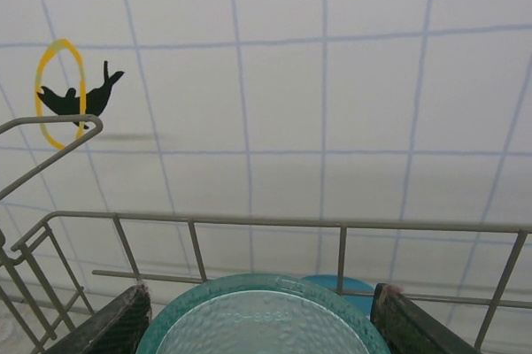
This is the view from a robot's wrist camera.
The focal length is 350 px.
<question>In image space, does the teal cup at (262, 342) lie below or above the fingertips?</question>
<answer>below</answer>
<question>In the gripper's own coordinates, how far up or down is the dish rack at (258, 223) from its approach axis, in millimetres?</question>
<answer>103 mm down</answer>
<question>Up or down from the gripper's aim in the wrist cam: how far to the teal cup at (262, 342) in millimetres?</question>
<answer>1 mm down</answer>
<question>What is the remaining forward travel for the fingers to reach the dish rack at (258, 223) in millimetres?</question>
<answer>197 mm</answer>
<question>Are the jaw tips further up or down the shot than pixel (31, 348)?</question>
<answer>up</answer>
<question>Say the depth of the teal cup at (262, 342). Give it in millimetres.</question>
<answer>85 mm</answer>
